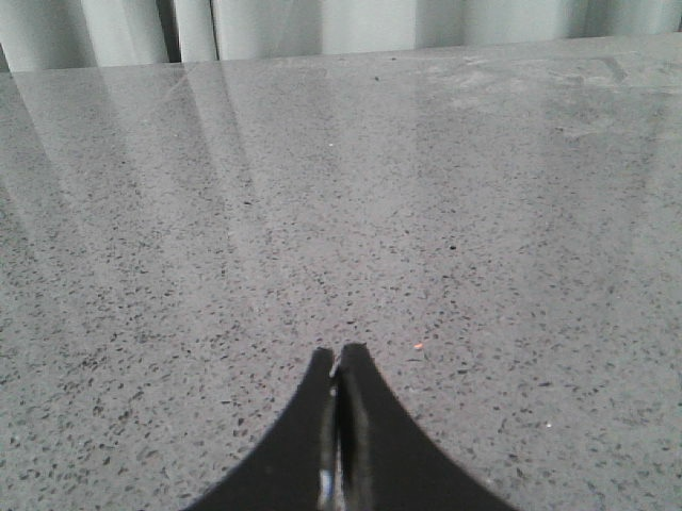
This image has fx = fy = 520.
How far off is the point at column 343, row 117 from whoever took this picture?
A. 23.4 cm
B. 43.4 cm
B
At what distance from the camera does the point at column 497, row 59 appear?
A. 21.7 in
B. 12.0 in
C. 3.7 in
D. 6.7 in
A
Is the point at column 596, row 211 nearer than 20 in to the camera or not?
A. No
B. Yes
B
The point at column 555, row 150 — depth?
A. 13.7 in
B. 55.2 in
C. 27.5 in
A
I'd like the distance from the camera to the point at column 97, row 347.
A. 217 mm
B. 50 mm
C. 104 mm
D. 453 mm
A
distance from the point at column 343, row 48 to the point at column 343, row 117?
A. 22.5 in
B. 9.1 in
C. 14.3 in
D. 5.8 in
B
